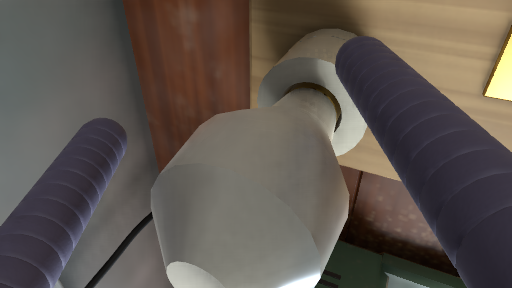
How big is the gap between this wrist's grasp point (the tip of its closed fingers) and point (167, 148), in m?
0.19

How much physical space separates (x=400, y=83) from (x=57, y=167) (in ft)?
0.30

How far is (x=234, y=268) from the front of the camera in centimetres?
8.7

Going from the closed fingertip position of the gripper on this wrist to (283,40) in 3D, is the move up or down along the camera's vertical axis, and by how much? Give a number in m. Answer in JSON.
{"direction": "up", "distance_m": 0.059}

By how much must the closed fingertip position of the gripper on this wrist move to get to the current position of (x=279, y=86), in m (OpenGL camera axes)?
(0.013, 0.030, -0.020)

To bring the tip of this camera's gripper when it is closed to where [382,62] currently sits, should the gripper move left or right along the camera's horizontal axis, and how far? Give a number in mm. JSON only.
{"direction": "right", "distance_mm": 34}

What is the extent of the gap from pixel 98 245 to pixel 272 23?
243 mm

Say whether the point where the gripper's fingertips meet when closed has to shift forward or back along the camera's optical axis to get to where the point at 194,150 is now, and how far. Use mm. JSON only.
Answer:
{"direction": "back", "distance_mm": 42}

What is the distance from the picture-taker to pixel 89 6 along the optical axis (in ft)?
0.79

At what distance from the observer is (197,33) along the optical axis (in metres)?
0.24

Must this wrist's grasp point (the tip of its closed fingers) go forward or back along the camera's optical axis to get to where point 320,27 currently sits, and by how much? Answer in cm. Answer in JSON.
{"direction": "forward", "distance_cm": 3.9}

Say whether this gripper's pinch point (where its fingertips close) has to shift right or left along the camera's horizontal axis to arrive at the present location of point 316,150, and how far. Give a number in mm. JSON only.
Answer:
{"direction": "right", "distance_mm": 20}

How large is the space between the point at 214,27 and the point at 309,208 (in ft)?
0.56

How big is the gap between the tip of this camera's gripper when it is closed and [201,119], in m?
0.15

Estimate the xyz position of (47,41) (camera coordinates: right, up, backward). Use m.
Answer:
(-0.128, 0.063, -0.220)

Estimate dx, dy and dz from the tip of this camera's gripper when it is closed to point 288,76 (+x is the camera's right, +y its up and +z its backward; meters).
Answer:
(0.017, 0.033, -0.016)

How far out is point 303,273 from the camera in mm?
94

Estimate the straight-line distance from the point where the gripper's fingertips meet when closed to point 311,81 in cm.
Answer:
4.2

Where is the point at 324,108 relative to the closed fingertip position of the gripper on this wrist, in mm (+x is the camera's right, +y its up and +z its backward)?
(30, 18, -4)

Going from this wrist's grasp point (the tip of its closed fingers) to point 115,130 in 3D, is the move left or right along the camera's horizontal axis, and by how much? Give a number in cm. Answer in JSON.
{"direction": "left", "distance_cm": 4.5}
